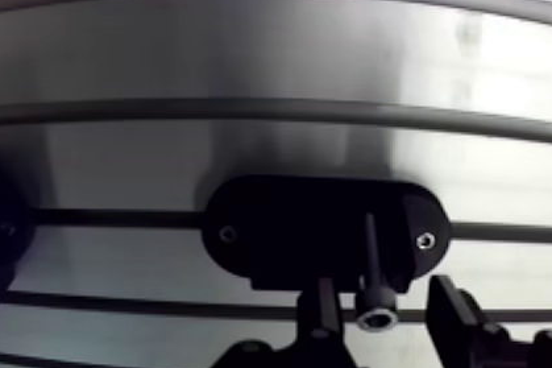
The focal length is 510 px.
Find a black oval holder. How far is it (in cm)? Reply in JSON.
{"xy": [278, 231], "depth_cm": 20.0}
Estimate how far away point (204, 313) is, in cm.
24.5
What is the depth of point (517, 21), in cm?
16.5
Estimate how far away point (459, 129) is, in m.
0.194
